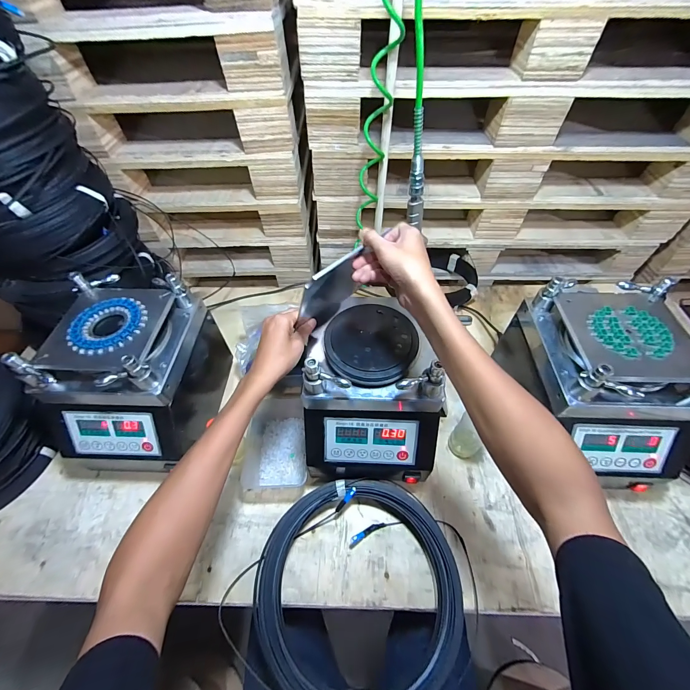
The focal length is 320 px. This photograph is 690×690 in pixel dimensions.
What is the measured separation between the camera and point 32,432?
0.618 meters

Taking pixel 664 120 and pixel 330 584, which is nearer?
pixel 330 584

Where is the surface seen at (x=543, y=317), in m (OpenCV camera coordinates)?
(0.348, -0.048, 0.553)

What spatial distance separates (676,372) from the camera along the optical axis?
1.475 feet

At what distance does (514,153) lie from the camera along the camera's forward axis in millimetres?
754

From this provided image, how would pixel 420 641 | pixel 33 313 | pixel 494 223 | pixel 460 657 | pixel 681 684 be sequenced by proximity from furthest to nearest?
pixel 494 223 → pixel 33 313 → pixel 420 641 → pixel 460 657 → pixel 681 684

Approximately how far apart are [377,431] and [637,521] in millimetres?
522

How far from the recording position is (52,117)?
2.038 feet

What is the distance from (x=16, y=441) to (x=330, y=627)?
0.695m

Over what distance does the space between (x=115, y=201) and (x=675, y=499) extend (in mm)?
1370

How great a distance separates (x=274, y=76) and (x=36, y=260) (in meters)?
0.627

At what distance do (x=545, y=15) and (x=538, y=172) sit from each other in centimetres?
29.5

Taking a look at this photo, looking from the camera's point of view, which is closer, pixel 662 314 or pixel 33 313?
pixel 662 314

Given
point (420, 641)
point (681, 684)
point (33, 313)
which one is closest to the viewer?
point (681, 684)

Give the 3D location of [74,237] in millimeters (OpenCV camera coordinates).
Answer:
(-576, -229, 672)

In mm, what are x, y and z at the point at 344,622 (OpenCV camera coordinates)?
(-1, 555, 632)

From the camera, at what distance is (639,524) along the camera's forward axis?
0.579 meters

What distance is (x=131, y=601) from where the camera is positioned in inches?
11.21

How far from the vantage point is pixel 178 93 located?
709 millimetres

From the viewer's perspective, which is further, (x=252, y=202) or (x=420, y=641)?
(x=252, y=202)

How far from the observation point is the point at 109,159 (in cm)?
78.7

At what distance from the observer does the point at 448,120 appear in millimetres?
882

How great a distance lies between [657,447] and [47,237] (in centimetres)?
117.2
